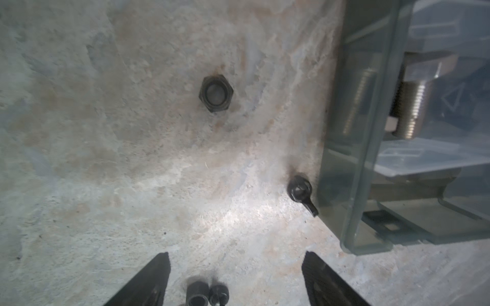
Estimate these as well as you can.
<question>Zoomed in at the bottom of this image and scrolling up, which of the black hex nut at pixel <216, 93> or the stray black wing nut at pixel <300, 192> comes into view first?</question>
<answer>the stray black wing nut</answer>
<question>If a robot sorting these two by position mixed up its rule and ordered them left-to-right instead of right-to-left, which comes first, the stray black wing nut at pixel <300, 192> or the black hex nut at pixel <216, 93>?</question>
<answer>the black hex nut</answer>
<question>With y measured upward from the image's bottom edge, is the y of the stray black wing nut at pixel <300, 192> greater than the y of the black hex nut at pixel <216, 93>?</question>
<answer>no</answer>
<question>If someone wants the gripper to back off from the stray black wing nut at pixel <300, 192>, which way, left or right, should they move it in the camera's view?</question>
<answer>left</answer>
